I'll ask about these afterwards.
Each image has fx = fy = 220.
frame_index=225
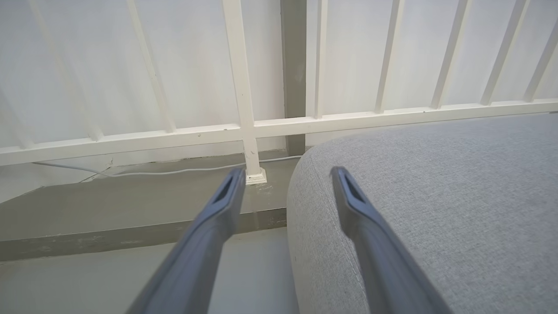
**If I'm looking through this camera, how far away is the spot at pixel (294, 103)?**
~0.783 metres.

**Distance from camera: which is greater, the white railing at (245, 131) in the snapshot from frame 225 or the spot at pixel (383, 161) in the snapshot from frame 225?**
The white railing at (245, 131) in the snapshot from frame 225.

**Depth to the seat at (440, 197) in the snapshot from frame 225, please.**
~0.200 metres.

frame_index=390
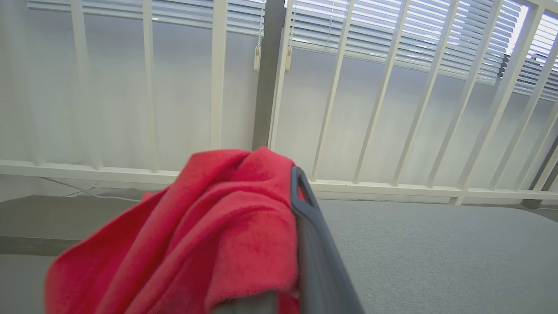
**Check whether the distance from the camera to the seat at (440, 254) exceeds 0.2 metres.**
Yes.

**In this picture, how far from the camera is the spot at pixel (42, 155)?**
~0.713 metres.

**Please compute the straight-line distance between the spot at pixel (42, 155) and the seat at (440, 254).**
~1.176 metres.

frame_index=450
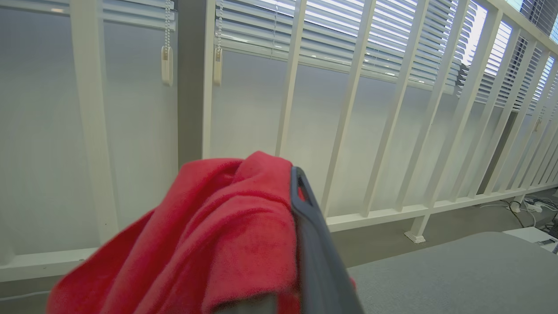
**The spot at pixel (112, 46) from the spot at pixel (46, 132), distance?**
~0.302 metres.

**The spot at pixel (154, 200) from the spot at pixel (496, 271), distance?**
~0.962 metres.

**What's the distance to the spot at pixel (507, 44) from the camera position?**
~0.843 metres.

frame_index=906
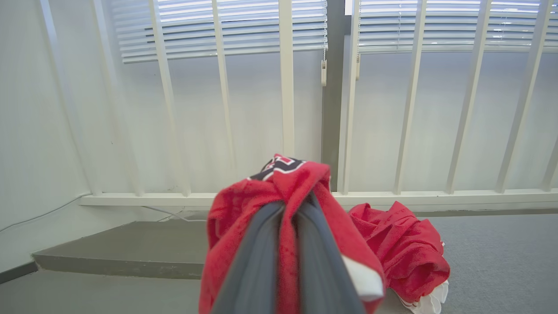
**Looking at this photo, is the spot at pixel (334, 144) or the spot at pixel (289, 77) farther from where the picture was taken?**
The spot at pixel (334, 144).

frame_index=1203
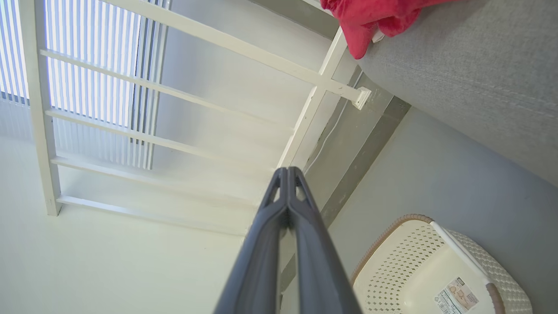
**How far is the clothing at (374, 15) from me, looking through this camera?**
~0.237 metres.

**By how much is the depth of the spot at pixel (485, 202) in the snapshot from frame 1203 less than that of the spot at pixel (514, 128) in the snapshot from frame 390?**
0.611 metres.

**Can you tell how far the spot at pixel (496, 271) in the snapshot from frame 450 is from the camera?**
~0.440 metres.

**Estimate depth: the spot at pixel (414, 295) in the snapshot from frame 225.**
~0.054 metres.

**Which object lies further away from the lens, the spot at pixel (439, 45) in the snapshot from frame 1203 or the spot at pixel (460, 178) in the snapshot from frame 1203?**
The spot at pixel (460, 178) in the snapshot from frame 1203.

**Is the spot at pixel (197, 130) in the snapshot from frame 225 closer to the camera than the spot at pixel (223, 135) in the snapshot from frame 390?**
Yes.

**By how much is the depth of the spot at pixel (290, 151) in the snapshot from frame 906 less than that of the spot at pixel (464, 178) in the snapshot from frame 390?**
0.268 metres.

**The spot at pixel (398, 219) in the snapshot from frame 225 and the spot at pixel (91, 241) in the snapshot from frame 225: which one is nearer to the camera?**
The spot at pixel (398, 219) in the snapshot from frame 225.

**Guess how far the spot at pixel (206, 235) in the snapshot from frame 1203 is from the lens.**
~1.041 metres.

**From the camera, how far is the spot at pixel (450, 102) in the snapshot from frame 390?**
~0.933 metres.

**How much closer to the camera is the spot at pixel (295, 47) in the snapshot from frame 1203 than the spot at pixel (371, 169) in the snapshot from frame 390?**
0.303 metres.

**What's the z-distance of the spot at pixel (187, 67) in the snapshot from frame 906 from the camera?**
~0.935 metres.

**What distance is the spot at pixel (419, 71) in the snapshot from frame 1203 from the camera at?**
~0.230 metres.

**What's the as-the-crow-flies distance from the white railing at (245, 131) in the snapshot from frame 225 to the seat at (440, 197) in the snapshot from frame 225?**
~0.486 metres.

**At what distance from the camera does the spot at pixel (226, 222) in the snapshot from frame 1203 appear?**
~1.092 metres.

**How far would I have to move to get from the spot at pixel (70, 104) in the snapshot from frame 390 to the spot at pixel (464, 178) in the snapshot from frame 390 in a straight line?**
~1.795 metres.

